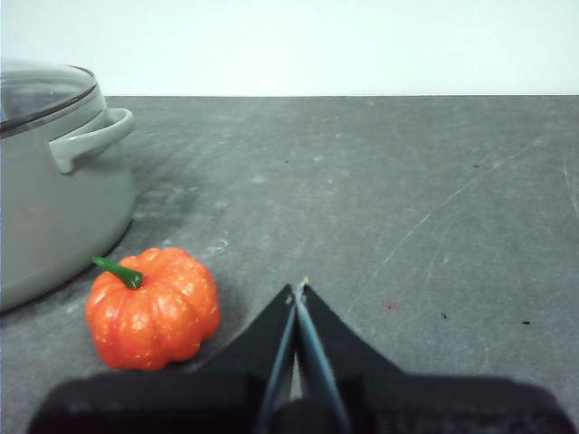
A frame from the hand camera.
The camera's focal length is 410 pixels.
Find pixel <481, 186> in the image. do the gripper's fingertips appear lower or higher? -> lower
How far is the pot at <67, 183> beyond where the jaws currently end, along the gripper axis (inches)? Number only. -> 6.6
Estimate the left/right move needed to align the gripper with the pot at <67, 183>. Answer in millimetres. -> 164 left
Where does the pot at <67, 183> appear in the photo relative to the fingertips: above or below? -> above
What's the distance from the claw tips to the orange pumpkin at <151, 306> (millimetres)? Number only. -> 138
